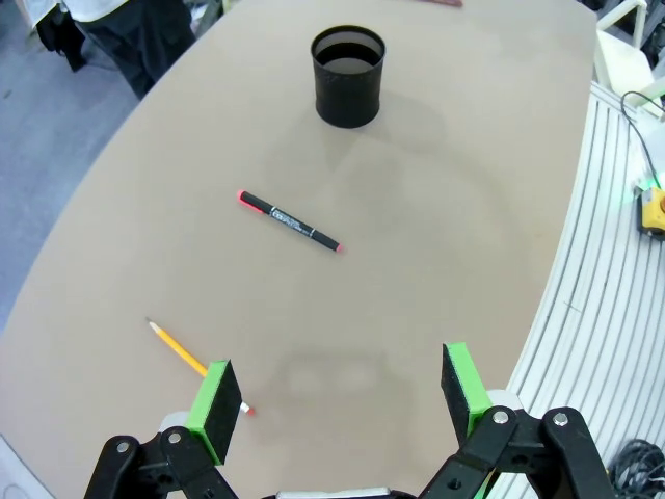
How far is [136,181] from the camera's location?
0.444m

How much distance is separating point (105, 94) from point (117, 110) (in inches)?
8.02

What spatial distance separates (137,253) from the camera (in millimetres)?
416

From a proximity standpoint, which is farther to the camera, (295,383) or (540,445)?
(295,383)

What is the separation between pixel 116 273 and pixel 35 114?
2259 millimetres

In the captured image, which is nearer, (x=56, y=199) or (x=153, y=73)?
(x=153, y=73)

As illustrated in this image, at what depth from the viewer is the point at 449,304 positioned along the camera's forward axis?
39.0 centimetres

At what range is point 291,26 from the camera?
513mm

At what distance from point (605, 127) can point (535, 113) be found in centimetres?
31.4

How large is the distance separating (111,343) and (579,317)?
26.17 inches

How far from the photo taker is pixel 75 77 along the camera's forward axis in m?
1.757

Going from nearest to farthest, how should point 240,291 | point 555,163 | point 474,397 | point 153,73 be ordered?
point 474,397 < point 240,291 < point 555,163 < point 153,73

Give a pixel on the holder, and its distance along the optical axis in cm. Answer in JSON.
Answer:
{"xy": [348, 76], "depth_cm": 36.3}

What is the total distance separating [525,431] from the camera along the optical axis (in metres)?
0.085

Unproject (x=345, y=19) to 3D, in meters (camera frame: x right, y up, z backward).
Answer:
(0.017, 0.377, -0.515)

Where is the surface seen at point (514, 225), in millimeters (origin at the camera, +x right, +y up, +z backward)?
(214, 39, -413)

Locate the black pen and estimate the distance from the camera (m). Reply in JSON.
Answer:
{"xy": [289, 220], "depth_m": 0.412}

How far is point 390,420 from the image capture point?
0.358 m

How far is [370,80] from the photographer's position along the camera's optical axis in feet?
1.247

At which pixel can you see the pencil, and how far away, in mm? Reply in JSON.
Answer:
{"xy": [182, 355], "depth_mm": 375}
